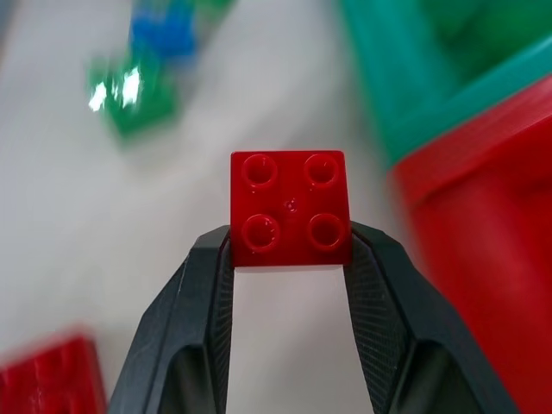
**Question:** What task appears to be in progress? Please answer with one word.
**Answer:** Sorting

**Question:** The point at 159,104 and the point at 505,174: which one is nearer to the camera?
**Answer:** The point at 505,174

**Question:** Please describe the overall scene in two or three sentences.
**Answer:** A dark gripper holds a red toy brick with four round, hollow-looking studs over a pale surface. Blurred green, blue and red bricks lie on the left side of the view. On the right are two containers, one teal green and one red.

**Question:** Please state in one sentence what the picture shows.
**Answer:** The picture shows a dark two-fingered gripper holding a small red toy brick above a pale surface, with other bricks and two colored containers nearby.

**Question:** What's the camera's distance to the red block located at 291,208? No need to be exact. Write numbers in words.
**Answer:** Ninety-two millimetres

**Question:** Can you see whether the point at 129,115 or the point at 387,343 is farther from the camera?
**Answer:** The point at 129,115

